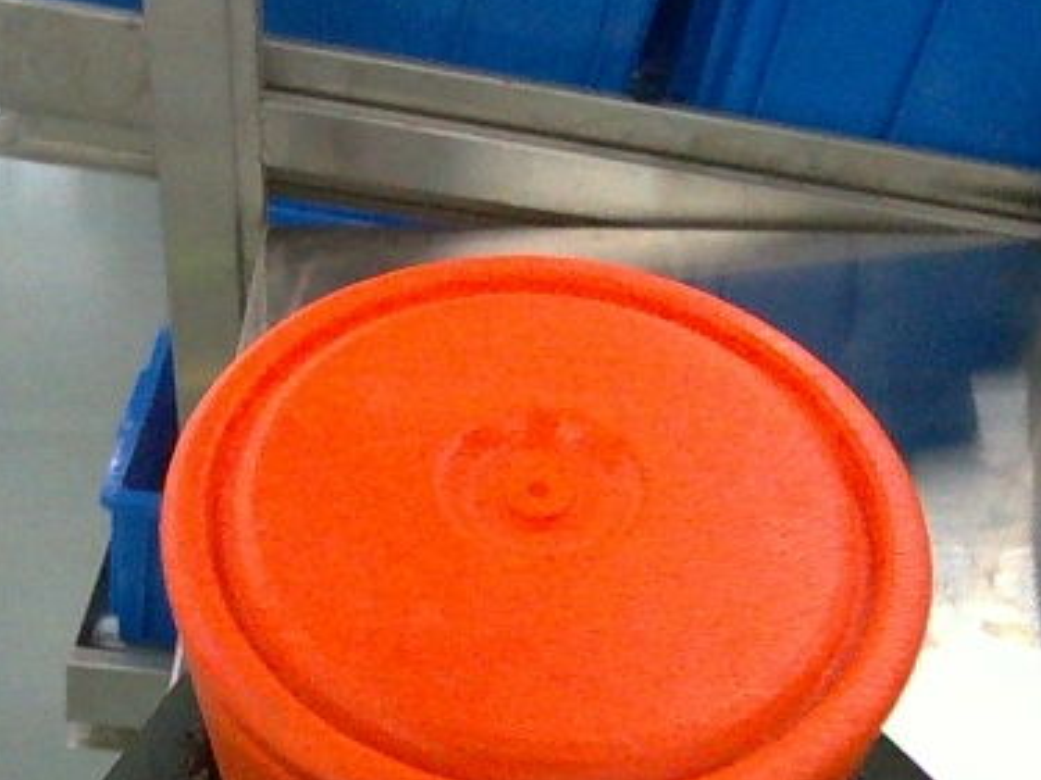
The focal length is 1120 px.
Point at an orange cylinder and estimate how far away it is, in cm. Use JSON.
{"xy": [548, 556], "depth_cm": 6.7}
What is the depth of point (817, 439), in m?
0.072
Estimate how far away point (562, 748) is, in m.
0.061
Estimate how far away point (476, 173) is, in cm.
71.6
